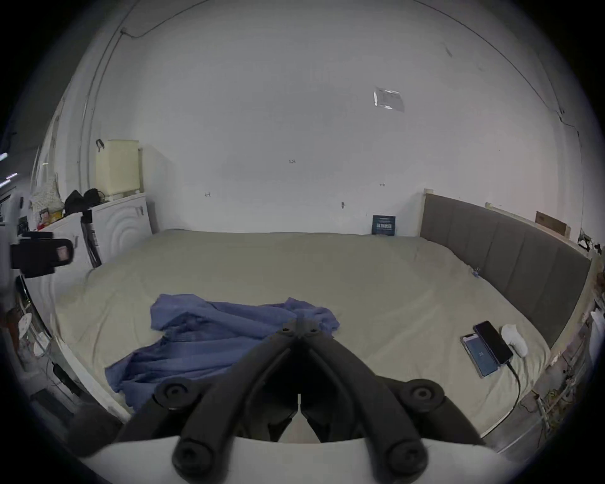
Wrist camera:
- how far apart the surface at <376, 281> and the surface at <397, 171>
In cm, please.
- approximately 86.6 centimeters
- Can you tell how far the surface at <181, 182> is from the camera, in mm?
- approximately 1163 millimeters
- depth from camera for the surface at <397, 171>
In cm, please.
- approximately 105.8 centimeters
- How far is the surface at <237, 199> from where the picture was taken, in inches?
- approximately 46.7 inches
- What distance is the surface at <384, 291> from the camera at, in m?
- approximately 0.534 meters
